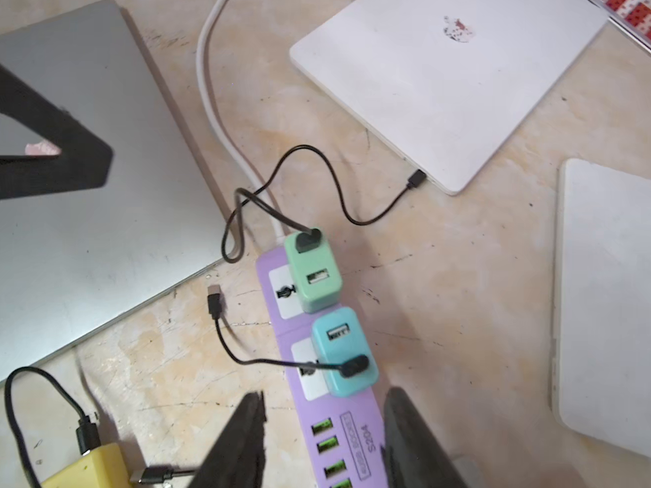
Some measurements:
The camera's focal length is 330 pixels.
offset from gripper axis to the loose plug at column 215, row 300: Left 8.0 centimeters; down 6.8 centimeters.
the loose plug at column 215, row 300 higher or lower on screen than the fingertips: Higher.
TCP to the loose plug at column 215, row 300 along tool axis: 14.0 centimeters.
